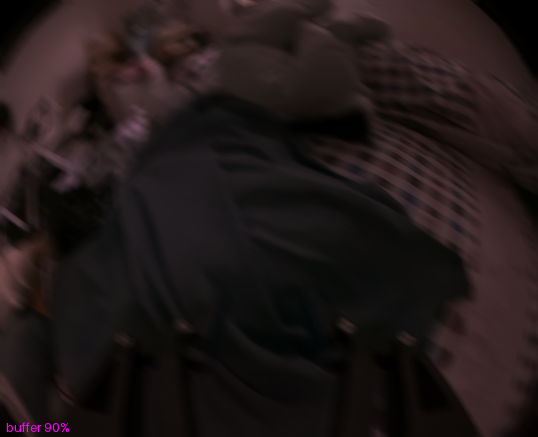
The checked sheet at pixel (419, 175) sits 294 millimeters from the camera.
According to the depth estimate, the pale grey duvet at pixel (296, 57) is 269 millimeters from the camera.
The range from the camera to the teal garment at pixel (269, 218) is 162 millimeters.
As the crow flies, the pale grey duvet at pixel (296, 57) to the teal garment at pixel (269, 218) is 329 millimeters.
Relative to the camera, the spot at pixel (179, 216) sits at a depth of 204 millimeters.
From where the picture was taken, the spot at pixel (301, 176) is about 166 millimeters away.
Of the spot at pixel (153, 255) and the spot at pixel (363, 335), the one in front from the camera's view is the spot at pixel (363, 335).
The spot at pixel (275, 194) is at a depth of 167 millimeters.
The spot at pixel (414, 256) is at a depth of 163 millimeters.
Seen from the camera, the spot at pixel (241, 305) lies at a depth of 139 millimeters.
